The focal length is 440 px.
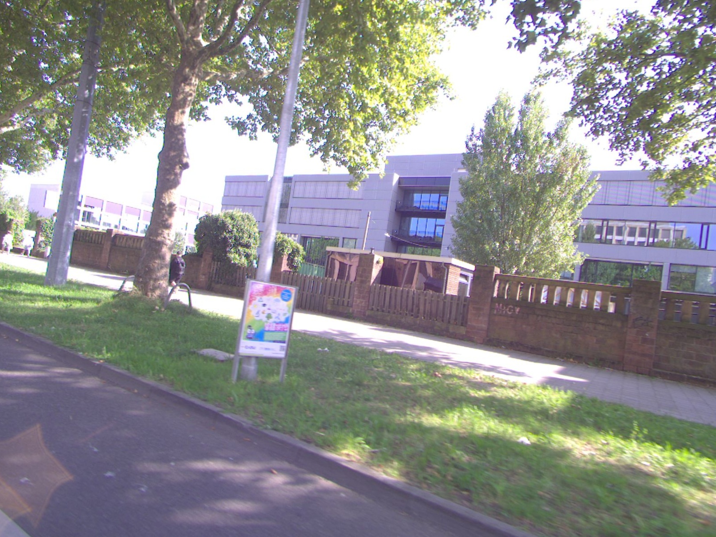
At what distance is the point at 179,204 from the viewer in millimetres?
11116

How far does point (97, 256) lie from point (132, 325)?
76.7 feet

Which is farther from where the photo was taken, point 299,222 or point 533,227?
point 299,222

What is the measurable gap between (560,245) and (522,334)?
43.1 ft

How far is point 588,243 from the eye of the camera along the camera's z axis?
145 feet

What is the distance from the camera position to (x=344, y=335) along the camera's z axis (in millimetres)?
11934

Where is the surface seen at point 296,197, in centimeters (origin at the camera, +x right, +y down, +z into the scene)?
(-897, -1006, 6541)

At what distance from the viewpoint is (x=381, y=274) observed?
1784 cm

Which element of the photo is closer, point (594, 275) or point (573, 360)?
point (573, 360)

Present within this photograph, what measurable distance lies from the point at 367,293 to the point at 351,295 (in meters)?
0.78

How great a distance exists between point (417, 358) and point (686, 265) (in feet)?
137

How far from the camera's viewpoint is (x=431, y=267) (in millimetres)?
17289

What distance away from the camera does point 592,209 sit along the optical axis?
145 ft

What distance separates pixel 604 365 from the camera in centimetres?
1268

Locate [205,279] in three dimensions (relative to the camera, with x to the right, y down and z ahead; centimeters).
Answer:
(-767, 52, 2238)

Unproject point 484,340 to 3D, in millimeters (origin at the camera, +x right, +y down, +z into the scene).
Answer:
(4229, 2303, 14561)

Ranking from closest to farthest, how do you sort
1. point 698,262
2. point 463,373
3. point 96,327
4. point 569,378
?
point 96,327, point 463,373, point 569,378, point 698,262

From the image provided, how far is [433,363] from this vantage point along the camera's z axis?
899cm

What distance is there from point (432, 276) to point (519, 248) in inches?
393

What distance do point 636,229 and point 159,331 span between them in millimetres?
50294

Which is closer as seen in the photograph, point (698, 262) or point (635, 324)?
point (635, 324)

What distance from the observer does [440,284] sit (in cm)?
1703

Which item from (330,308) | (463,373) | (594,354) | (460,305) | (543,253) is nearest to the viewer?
(463,373)
